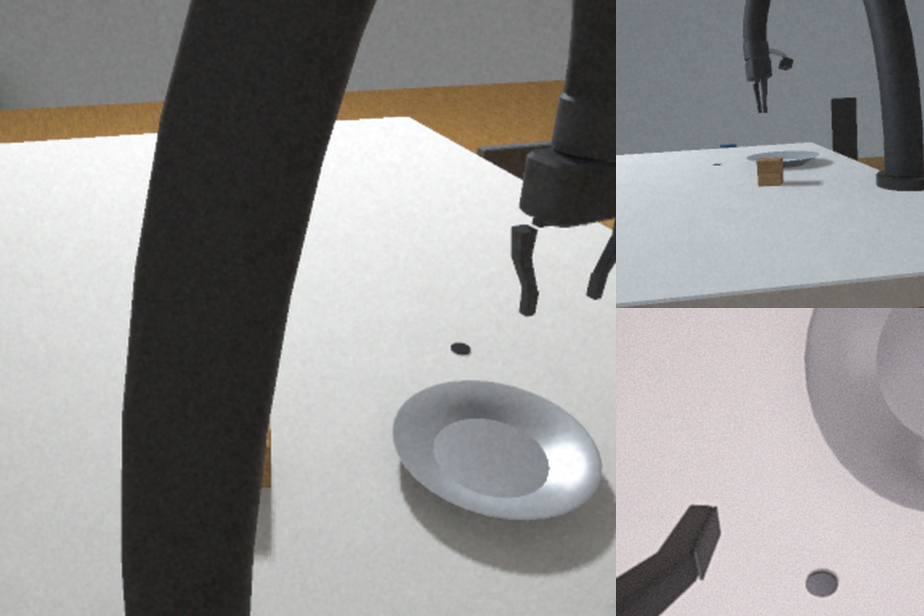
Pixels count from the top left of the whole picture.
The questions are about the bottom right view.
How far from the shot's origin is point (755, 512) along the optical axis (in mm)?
277

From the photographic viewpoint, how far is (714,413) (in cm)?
25.4

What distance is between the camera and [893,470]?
23.7 cm

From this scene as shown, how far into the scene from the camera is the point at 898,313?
21.2 cm

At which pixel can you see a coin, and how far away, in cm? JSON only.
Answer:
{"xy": [821, 585], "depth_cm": 29.1}

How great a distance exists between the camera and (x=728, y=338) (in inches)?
9.26

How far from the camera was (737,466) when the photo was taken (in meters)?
0.265
